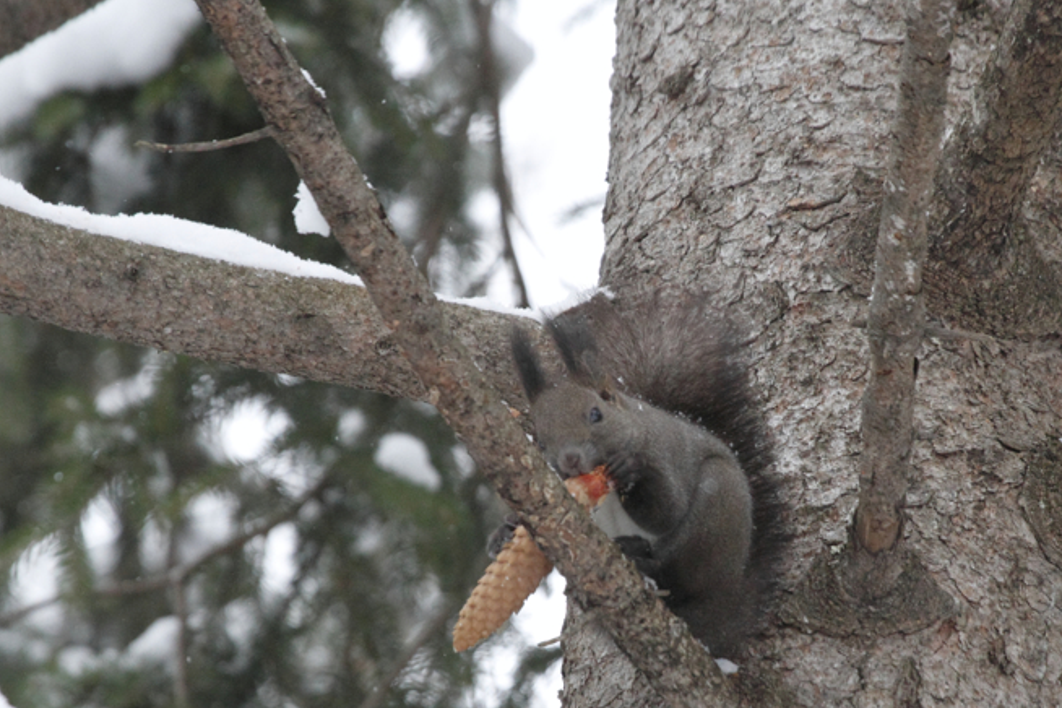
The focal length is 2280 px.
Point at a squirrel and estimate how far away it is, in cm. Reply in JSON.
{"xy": [666, 452], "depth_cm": 130.0}
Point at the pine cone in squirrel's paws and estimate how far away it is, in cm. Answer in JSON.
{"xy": [517, 574], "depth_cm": 111.4}
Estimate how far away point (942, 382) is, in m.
1.116
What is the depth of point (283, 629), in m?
1.883
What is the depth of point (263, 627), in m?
1.882
